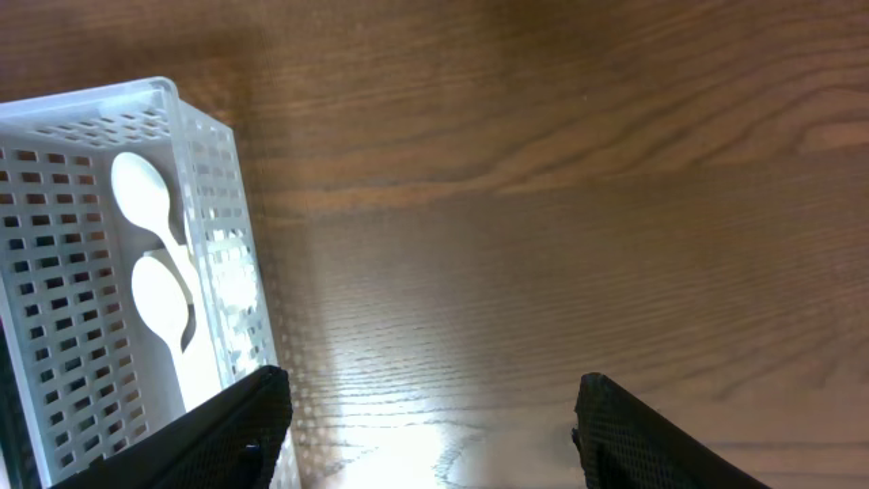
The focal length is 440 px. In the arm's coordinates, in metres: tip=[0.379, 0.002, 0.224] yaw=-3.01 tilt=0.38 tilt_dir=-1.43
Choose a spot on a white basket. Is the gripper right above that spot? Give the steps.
White basket: pixel (98, 386)
Going straight down, the gripper lands at: (433, 273)
Error right in the image ≈ -0.228 m
Error up in the image ≈ -0.076 m
Image right, in the arm's axes = (cos(yaw), sin(yaw)) = (cos(-3.01), sin(-3.01)) = (-0.991, -0.131)
Image up, in the arm's axes = (-sin(yaw), cos(yaw)) = (0.131, -0.991)
Move = error right × image right + error up × image up = -0.228 × (-0.991, -0.131) + (-0.076) × (0.131, -0.991) = (0.216, 0.105) m
Target = tip + move = (0.379, 0.002) + (0.216, 0.105) = (0.595, 0.107) m
Length of the move = √(0.216² + 0.105²) = 0.240 m
Lined up (within 0.02 m)? 0.240 ≥ 0.02, so no
